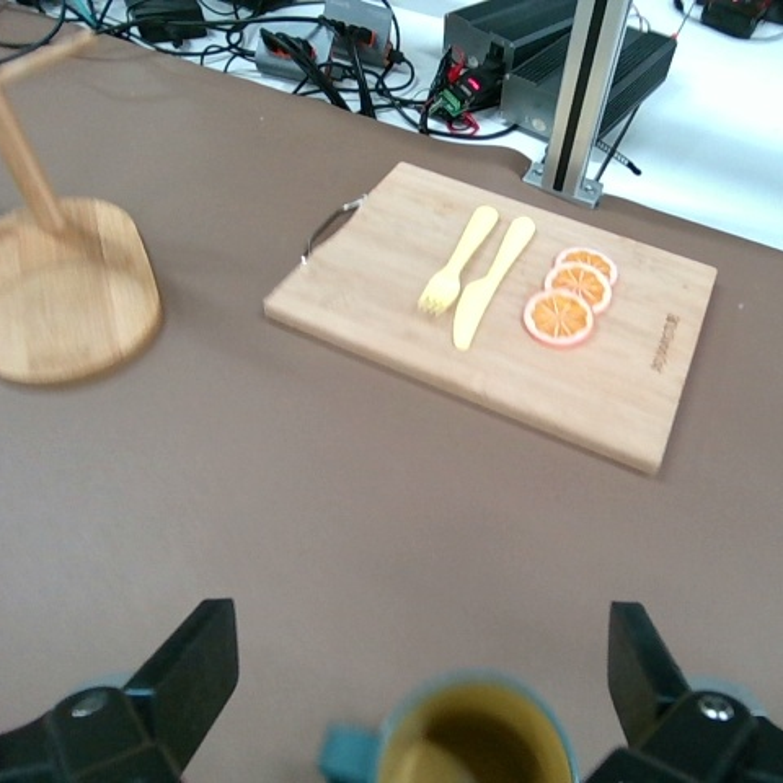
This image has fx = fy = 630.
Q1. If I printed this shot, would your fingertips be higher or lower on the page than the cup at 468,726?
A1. higher

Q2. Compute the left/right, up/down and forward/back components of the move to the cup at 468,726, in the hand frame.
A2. right 0.013 meters, down 0.087 meters and forward 0.097 meters

